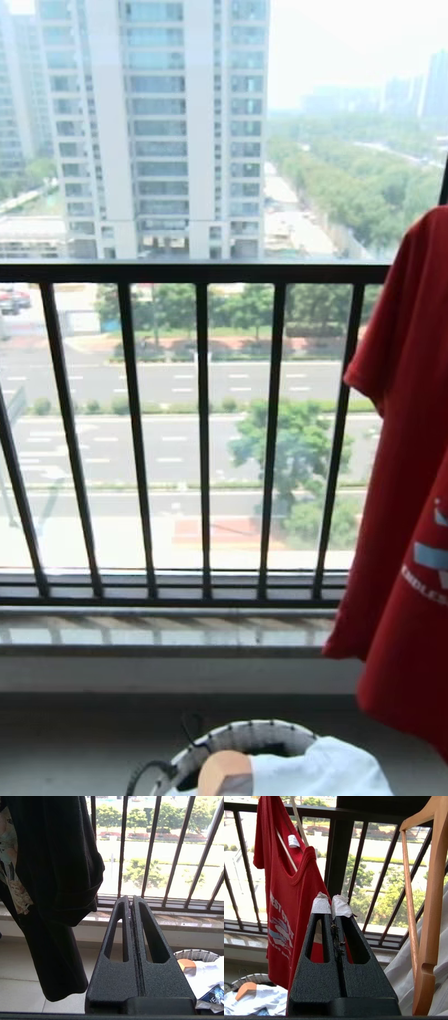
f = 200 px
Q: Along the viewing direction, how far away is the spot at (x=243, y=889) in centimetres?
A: 112.9 cm
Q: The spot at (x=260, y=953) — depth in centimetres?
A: 135.1 cm
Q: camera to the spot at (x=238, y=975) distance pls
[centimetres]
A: 142.3 cm
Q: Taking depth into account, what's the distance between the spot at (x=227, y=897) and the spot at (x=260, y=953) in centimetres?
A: 44.2 cm
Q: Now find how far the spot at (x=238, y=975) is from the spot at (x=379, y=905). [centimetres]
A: 112.3 cm
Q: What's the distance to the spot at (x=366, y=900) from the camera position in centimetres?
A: 116.6 cm
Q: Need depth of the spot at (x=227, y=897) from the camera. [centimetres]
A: 118.3 cm
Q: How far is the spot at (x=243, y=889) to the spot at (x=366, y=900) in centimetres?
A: 72.0 cm
